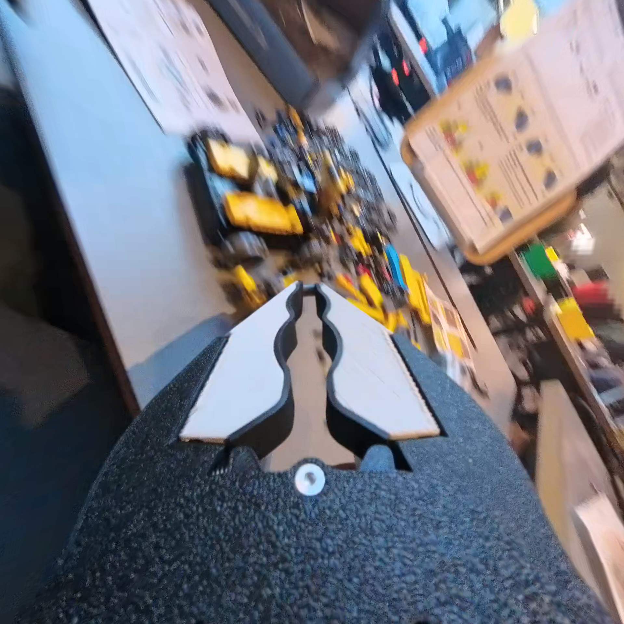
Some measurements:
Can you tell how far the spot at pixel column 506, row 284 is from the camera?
1.787 m
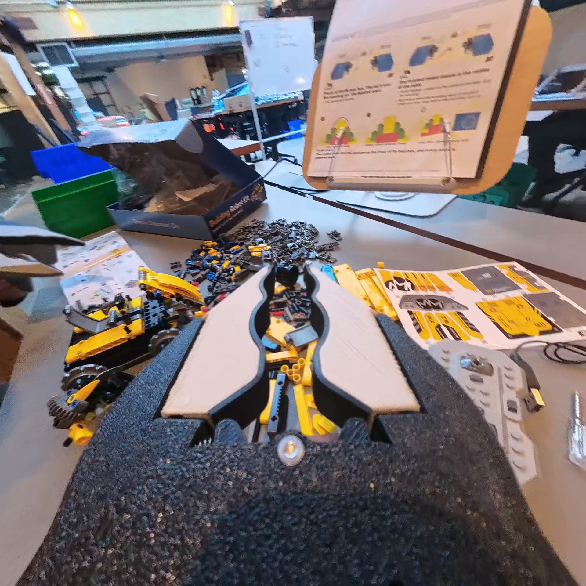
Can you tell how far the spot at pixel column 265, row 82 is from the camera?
2.741 m
